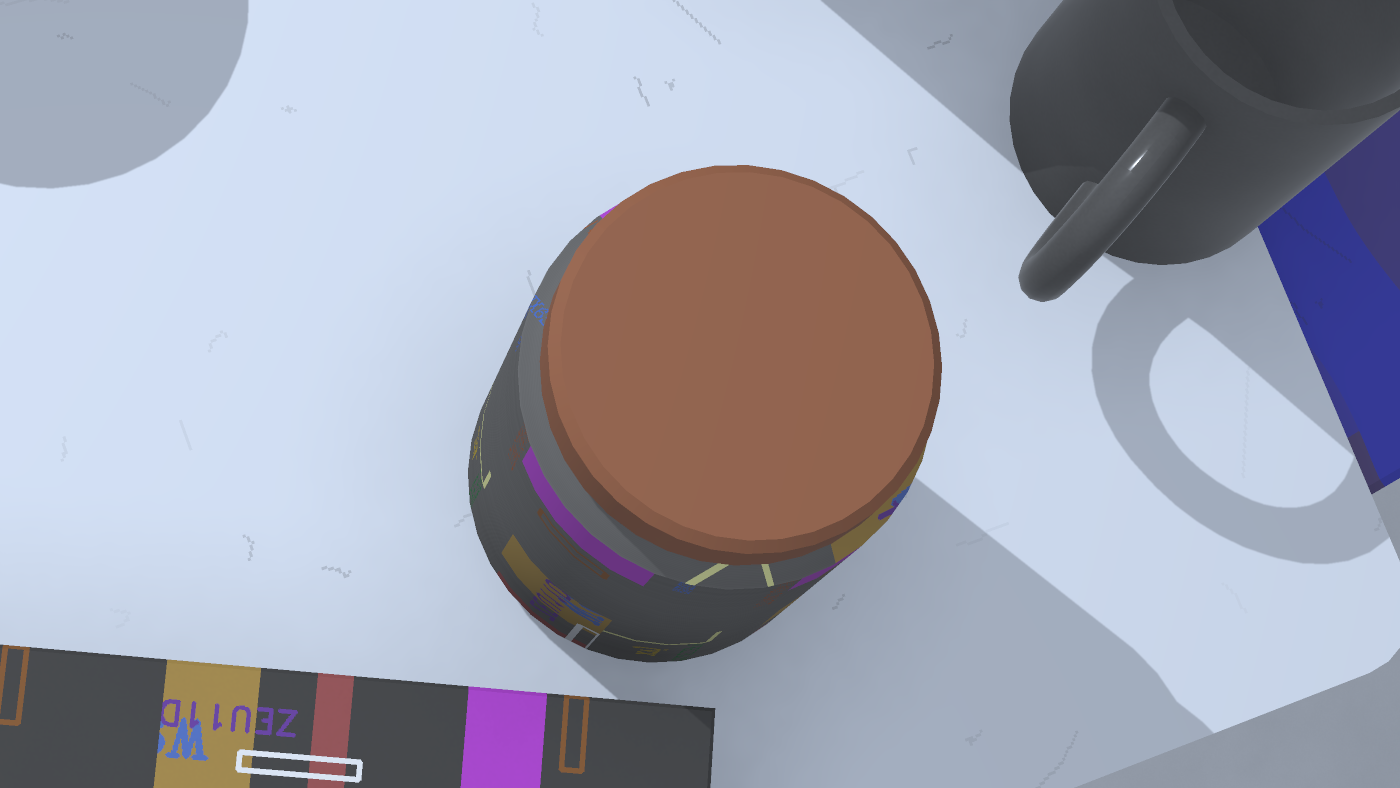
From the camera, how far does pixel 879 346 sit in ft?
1.775

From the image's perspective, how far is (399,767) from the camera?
0.584 metres

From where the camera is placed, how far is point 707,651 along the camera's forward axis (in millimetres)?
625

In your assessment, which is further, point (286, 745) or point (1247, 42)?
point (1247, 42)

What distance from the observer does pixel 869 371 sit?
0.539m

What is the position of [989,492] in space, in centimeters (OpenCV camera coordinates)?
(6.3, 2.1, 65.7)

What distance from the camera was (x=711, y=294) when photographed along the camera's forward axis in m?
0.538

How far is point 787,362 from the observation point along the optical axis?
0.537 metres

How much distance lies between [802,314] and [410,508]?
128mm

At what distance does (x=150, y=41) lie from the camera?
64.8cm

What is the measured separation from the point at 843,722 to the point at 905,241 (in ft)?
0.353

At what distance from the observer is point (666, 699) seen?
0.634m

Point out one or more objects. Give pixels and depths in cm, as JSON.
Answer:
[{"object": "jar", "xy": [703, 412], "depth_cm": 53.2}]

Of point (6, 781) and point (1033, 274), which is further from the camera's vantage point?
point (1033, 274)

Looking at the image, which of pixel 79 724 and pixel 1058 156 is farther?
pixel 1058 156

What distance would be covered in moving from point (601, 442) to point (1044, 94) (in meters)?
0.172

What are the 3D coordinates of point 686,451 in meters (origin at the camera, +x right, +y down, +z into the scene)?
(-0.002, 0.010, 0.530)

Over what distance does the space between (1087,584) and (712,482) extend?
0.153 m
